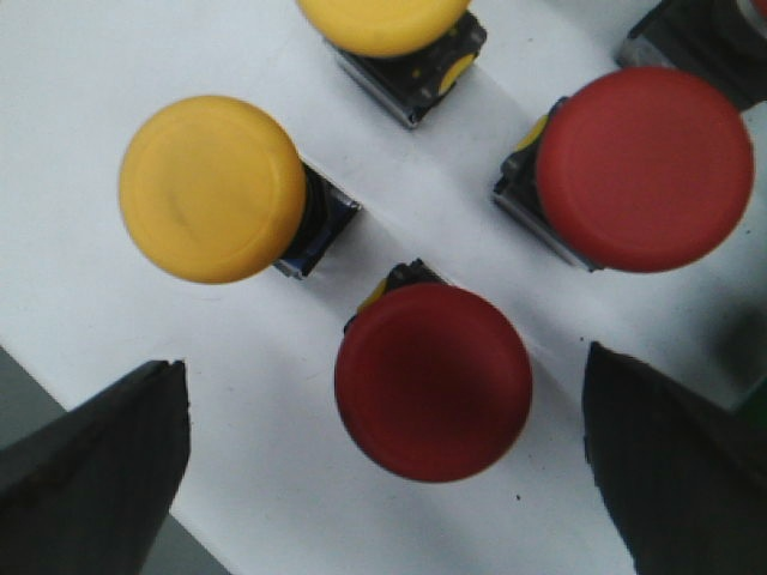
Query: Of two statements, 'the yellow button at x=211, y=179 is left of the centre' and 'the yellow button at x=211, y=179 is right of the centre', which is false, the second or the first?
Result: the second
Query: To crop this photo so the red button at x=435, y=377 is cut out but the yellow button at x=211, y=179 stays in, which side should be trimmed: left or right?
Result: right
